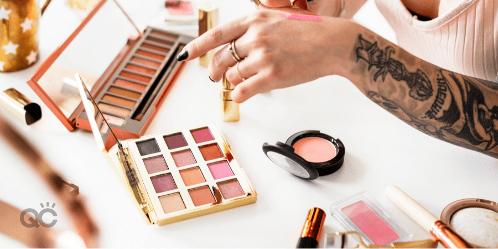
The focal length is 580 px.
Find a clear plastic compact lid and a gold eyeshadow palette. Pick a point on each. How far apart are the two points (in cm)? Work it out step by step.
Clear plastic compact lid: at (369, 219), depth ~ 51.1 cm
Gold eyeshadow palette: at (176, 171), depth ~ 54.5 cm
Gap in the image plane ~ 18.0 cm
Depth gap = 54.5 - 51.1 = 3.4 cm
Total distance = sqrt(gap in the image plane**2 + depth gap**2) = sqrt(18.0**2 + 3.4**2) = 18.3 cm
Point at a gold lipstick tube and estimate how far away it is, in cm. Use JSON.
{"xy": [207, 25], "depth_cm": 67.6}
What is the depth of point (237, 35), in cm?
50.6
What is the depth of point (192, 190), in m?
0.528
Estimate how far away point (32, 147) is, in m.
0.572
